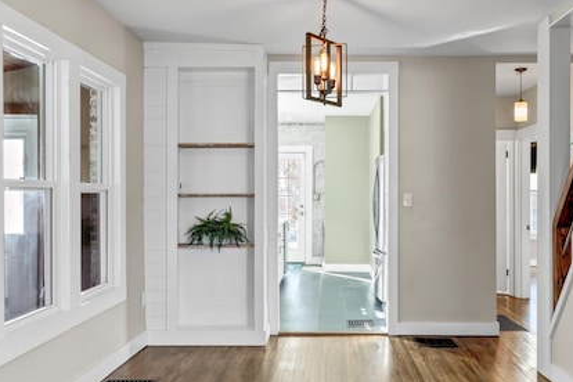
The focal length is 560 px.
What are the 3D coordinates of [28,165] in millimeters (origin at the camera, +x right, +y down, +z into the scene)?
(-1413, -140, 3172)

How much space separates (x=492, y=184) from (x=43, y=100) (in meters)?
3.69

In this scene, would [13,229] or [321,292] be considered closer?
[13,229]

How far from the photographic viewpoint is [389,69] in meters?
5.07

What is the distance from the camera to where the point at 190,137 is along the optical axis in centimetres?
500

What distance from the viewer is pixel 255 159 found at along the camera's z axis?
4.82 meters

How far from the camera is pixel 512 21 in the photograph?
4.01 metres

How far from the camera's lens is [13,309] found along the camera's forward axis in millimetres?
3005

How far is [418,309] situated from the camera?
197 inches

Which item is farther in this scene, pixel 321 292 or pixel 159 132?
pixel 321 292

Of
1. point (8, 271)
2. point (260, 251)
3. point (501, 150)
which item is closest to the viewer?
point (8, 271)

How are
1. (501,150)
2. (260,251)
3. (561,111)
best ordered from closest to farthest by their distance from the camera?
(561,111), (260,251), (501,150)

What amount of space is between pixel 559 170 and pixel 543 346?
4.12ft

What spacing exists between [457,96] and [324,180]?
498cm

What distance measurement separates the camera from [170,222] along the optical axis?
15.9ft

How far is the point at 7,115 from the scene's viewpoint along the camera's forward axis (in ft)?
9.77

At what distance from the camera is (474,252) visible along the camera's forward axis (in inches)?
196

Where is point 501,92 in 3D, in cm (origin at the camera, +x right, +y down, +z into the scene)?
(275, -127, 696)

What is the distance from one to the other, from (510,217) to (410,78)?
2.74 m

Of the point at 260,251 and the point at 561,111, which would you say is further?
the point at 260,251

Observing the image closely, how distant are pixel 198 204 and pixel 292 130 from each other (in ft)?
18.4

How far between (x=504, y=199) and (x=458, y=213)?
213 cm

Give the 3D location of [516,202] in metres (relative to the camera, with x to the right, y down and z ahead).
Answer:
(2.85, 0.15, 6.72)
